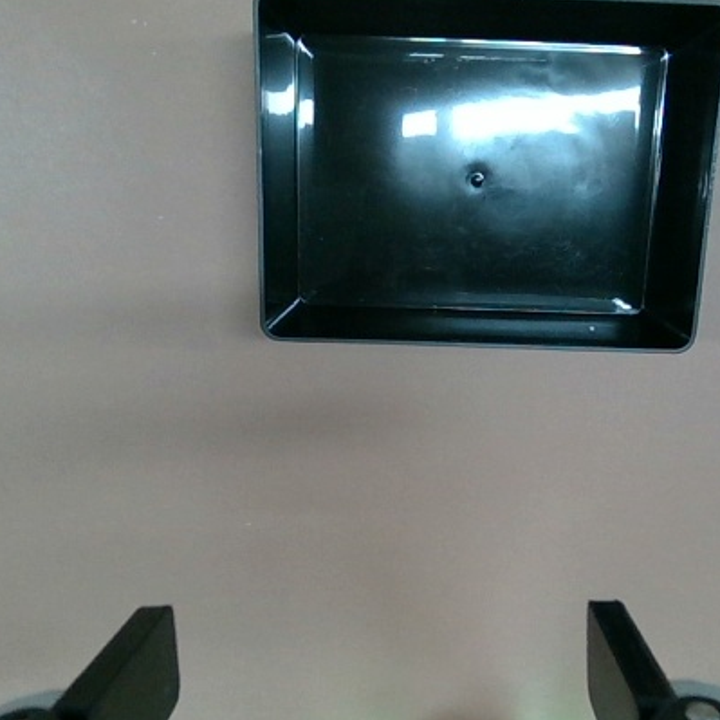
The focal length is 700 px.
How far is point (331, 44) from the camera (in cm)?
55.7
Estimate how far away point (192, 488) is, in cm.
65.4
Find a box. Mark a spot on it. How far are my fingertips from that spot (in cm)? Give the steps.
Where the fingertips would meet: pixel (382, 616), depth ≈ 16.4 cm
Box: pixel (282, 161), depth ≈ 54.3 cm
Ahead = object depth − fingertip depth = 54.3 − 16.4 = 37.9 cm
Right of the fingertips ≈ -10.3 cm
Down from the fingertips ≈ -21.6 cm
Straight-line distance = √(ahead² + right² + down²) = √(37.9² + (-10.3)² + (-21.6)²) = 44.8 cm
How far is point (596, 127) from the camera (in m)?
0.571
